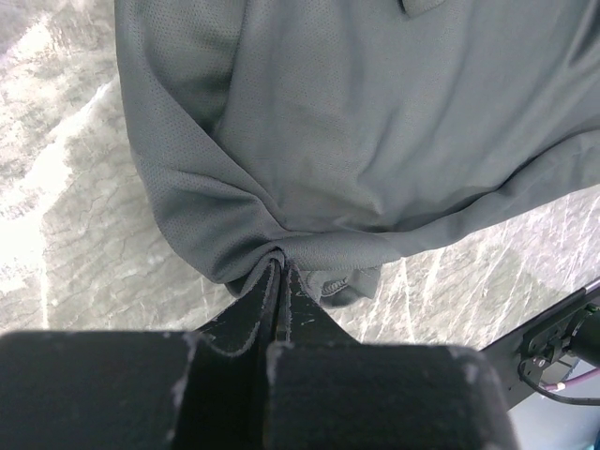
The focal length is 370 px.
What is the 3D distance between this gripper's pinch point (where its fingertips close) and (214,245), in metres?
0.04

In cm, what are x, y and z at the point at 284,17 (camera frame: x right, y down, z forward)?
(-0.6, -9.6, 16.7)

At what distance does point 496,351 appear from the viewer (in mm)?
383

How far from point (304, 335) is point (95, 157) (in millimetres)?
130

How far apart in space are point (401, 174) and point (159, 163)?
0.493 ft

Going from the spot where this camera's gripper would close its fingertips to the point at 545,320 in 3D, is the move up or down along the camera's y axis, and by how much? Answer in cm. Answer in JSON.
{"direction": "down", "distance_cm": 8.8}

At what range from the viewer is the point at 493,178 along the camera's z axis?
280 mm

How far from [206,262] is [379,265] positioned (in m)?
0.12

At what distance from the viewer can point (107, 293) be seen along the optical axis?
7.01 inches

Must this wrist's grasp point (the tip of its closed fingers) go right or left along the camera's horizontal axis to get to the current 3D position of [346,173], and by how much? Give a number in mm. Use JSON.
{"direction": "right", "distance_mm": 34}

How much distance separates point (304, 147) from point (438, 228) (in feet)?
0.42

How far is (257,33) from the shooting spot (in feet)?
0.53

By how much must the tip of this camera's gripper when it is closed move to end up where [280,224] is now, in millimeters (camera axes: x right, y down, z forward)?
(-4, -19, 55)

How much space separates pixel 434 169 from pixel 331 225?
0.09 metres

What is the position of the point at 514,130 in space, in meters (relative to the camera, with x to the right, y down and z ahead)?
(0.163, -0.073, 0.274)

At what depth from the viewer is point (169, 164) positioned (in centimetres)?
15.8

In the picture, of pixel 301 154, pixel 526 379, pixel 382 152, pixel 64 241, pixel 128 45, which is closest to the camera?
pixel 128 45

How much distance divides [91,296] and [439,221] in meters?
0.23

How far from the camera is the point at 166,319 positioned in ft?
0.65

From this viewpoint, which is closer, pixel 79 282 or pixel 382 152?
pixel 79 282

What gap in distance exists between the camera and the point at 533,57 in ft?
0.86

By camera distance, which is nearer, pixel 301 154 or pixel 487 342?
pixel 301 154

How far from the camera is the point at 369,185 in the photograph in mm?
227

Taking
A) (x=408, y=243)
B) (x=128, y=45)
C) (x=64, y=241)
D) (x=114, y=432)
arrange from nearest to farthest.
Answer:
1. (x=114, y=432)
2. (x=128, y=45)
3. (x=64, y=241)
4. (x=408, y=243)

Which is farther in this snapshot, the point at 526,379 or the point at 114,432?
the point at 526,379

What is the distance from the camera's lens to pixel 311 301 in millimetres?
103

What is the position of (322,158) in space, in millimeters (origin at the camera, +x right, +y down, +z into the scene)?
(14, -38, 205)
